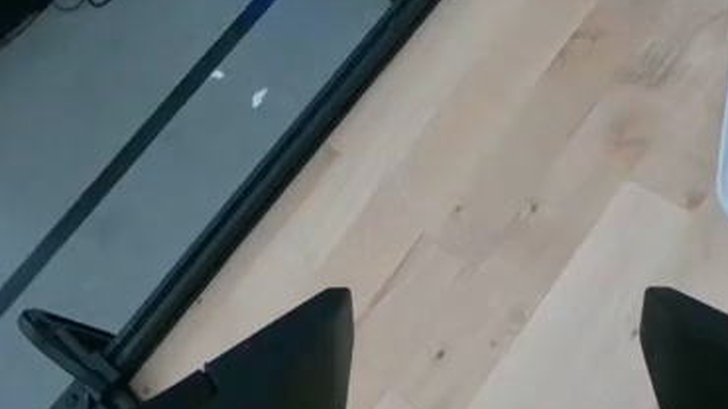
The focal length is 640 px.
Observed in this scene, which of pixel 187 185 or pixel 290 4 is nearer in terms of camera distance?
pixel 187 185

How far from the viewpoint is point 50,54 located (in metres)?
2.258

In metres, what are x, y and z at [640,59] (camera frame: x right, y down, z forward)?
(0.192, -0.100, 0.421)

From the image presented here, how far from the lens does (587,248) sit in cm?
38.2

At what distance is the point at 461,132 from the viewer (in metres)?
0.452

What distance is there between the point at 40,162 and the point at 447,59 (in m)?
1.870

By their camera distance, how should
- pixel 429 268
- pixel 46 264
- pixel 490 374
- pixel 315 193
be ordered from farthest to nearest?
pixel 46 264 → pixel 315 193 → pixel 429 268 → pixel 490 374

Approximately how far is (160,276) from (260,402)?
5.544ft

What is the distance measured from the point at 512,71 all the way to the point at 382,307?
194 mm

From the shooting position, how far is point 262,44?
6.259ft

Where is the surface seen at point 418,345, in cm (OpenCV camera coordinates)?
(3.5, 8.9, 40.0)

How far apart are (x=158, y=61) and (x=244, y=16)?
0.998 feet

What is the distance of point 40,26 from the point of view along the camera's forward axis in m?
2.343

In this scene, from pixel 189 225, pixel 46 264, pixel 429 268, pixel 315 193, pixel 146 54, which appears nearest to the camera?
pixel 429 268

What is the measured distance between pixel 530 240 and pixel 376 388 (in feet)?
0.441

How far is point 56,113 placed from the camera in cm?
211.9

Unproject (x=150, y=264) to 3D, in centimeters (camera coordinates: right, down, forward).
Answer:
(-53.8, 15.5, 171.0)

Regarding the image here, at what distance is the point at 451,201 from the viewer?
1.418ft

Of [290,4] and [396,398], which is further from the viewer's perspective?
[290,4]

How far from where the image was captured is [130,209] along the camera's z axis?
182.3 cm

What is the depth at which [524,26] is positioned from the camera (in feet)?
1.535

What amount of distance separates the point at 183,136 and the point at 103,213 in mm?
303
